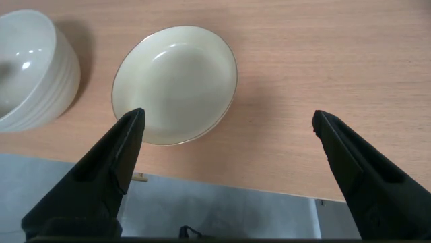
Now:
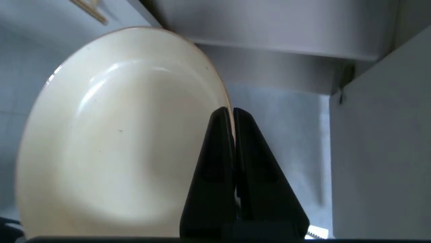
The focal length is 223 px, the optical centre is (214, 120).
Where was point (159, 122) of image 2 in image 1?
out of view
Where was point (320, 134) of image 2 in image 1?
[314, 225]
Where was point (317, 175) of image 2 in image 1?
out of view
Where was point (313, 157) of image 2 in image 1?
out of view
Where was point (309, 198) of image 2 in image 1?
out of view
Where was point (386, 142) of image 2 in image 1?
out of view
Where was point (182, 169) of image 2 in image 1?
out of view
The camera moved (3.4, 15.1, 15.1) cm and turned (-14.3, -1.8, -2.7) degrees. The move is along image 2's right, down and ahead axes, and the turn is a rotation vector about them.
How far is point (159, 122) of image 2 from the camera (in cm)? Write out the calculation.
In image 1: out of view, so can't triangulate
Depth by eye: about 16.0 cm
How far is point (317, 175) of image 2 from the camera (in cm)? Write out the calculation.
In image 1: out of view, so can't triangulate
Depth by eye: about 74.9 cm
